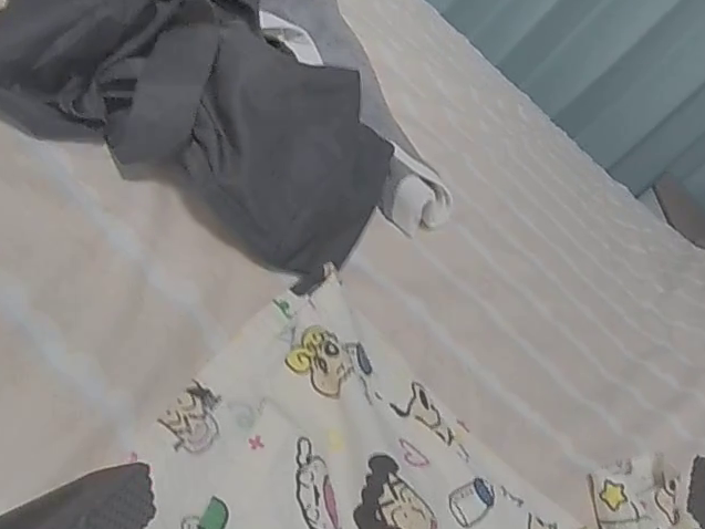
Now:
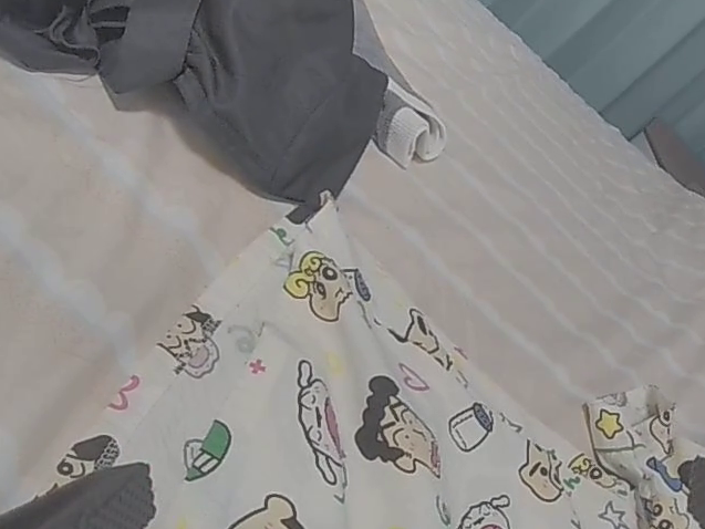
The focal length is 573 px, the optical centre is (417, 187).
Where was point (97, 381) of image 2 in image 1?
[96, 456]
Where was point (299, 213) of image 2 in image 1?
[302, 285]
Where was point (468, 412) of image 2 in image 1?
[469, 487]
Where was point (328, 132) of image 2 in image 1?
[333, 204]
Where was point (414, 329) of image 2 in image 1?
[416, 403]
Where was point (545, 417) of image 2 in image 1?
[547, 490]
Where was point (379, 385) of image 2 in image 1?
[378, 463]
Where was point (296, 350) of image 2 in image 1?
[295, 426]
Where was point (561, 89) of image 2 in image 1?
[569, 148]
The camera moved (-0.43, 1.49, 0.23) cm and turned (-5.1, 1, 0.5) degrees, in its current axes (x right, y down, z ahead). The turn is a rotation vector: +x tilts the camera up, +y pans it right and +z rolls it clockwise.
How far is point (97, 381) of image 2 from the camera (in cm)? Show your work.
In image 1: (96, 456)
Lens distortion: too large to triangulate
Depth ≈ 22.0 cm
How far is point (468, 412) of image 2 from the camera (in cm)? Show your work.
In image 1: (469, 487)
Lens distortion: too large to triangulate
Depth ≈ 34.1 cm
